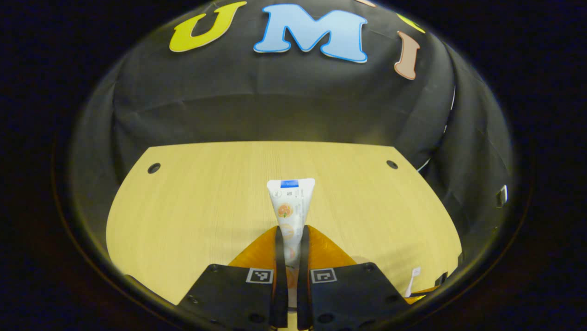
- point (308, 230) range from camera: 129 mm
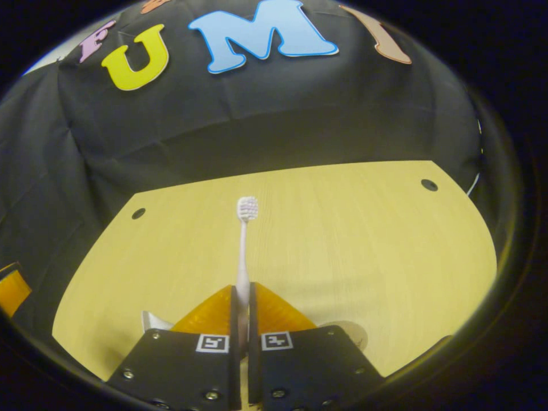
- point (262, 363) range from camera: 47 mm
